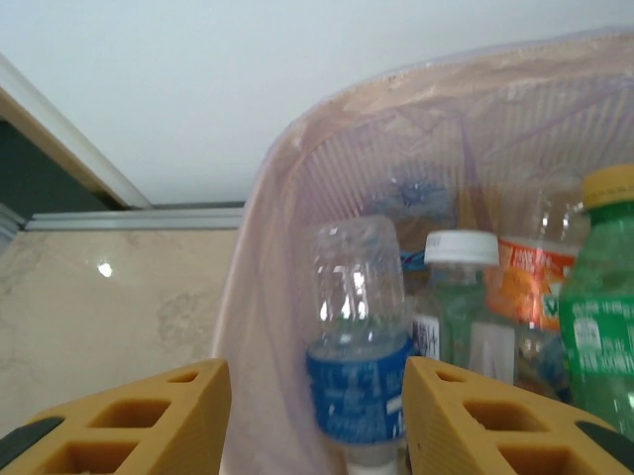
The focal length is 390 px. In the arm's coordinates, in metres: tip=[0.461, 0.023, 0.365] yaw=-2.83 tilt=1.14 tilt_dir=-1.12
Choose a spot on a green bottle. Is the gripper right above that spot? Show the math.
Green bottle: at (599, 328)
Going straight down, the gripper lands at: (395, 462)
Gap right in the picture ≈ 0.096 m
Gap up in the picture ≈ 0.036 m
Picture right, in the arm's axes = (cos(yaw), sin(yaw)) = (cos(-2.83), sin(-2.83)) = (-0.952, -0.307)
Picture up, in the arm's axes = (-sin(yaw), cos(yaw)) = (0.307, -0.952)
Move = gap right × picture right + gap up × picture up = 0.096 × (-0.952, -0.307) + 0.036 × (0.307, -0.952) = (-0.080, -0.064) m
Target = tip + move = (0.461, 0.023) + (-0.080, -0.064) = (0.381, -0.041) m
Distance to move = √((-0.080)² + (-0.064)²) = 0.102 m
Lined up (within 0.02 m)? 0.102 ≥ 0.02, so no
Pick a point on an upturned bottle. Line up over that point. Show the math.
Upturned bottle: at (359, 387)
Going straight down, the gripper lands at: (395, 462)
Gap right in the picture ≈ -0.011 m
Gap up in the picture ≈ 0.031 m
Picture right, in the arm's axes = (cos(yaw), sin(yaw)) = (cos(-2.83), sin(-2.83)) = (-0.952, -0.307)
Picture up, in the arm's axes = (-sin(yaw), cos(yaw)) = (0.307, -0.952)
Move = gap right × picture right + gap up × picture up = -0.011 × (-0.952, -0.307) + 0.031 × (0.307, -0.952) = (0.020, -0.026) m
Target = tip + move = (0.461, 0.023) + (0.020, -0.026) = (0.481, -0.003) m
Distance to move = √(0.020² + (-0.026)²) = 0.033 m
Lined up already (within 0.02 m)? 0.033 ≥ 0.02, so no
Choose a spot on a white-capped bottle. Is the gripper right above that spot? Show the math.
White-capped bottle: at (461, 298)
Going straight down, the gripper lands at: (395, 462)
Gap right in the picture ≈ 0.049 m
Gap up in the picture ≈ 0.073 m
Picture right, in the arm's axes = (cos(yaw), sin(yaw)) = (cos(-2.83), sin(-2.83)) = (-0.952, -0.307)
Picture up, in the arm's axes = (-sin(yaw), cos(yaw)) = (0.307, -0.952)
Move = gap right × picture right + gap up × picture up = 0.049 × (-0.952, -0.307) + 0.073 × (0.307, -0.952) = (-0.024, -0.085) m
Target = tip + move = (0.461, 0.023) + (-0.024, -0.085) = (0.437, -0.062) m
Distance to move = √((-0.024)² + (-0.085)²) = 0.088 m
Lined up (within 0.02 m)? 0.088 ≥ 0.02, so no
